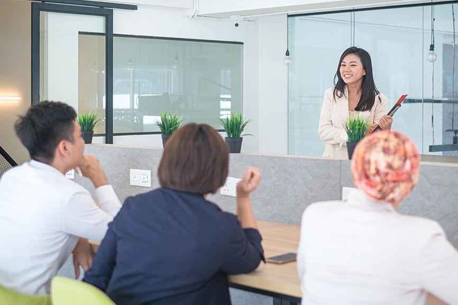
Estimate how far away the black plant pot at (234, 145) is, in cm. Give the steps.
Opposite edges: (224, 139), (242, 139)
Actual span ≈ 9.1 cm
Apparent span = 242 - 224 = 18 px
Focal length ≈ 680 px
Depth = focal length × actual span / apparent span = 680 × 9.1 / 18 = 343.8 cm
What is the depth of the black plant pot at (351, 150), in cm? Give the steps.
Opposite edges: (351, 141), (351, 159)
Actual span ≈ 8.0 cm
Apparent span = 159 - 141 = 18 px
Depth = focal length × actual span / apparent span = 680 × 8.0 / 18 = 302.2 cm
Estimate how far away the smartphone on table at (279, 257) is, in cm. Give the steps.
Opposite edges: (266, 262), (296, 255)
Actual span ≈ 11.3 cm
Apparent span = √((296 - 266)² + (262 - 255)²) = 31 px
Depth = focal length × actual span / apparent span = 680 × 11.3 / 31 = 247.9 cm
